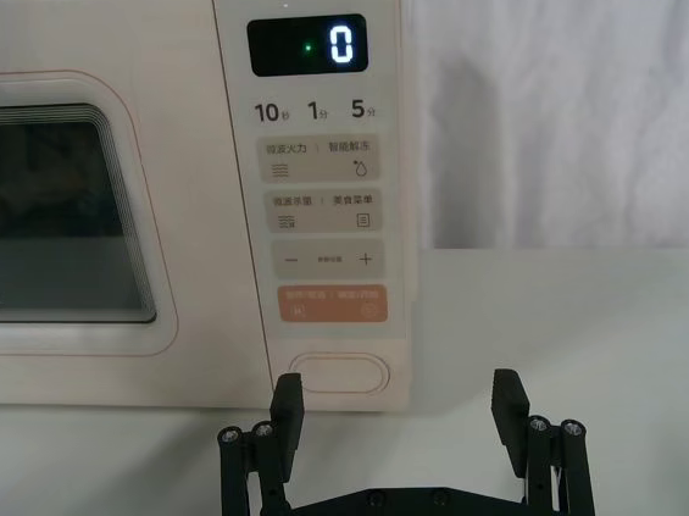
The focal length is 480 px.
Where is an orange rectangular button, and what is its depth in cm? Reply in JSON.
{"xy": [331, 303], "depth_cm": 25.7}
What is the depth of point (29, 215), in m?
0.259
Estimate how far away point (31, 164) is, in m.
0.246
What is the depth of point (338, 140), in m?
0.224
